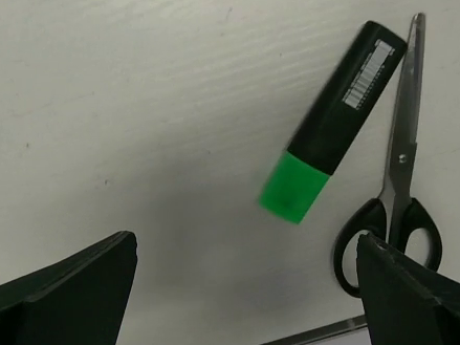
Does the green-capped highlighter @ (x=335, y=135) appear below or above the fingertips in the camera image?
In the camera image, the green-capped highlighter @ (x=335, y=135) is above the fingertips.
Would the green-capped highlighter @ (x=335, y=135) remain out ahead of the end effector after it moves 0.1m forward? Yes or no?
no
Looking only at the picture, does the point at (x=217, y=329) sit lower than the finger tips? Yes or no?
Yes.
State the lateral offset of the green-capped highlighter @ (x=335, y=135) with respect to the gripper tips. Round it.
Relative to the jaws, the side-to-side position of the green-capped highlighter @ (x=335, y=135) is 0.04m right.
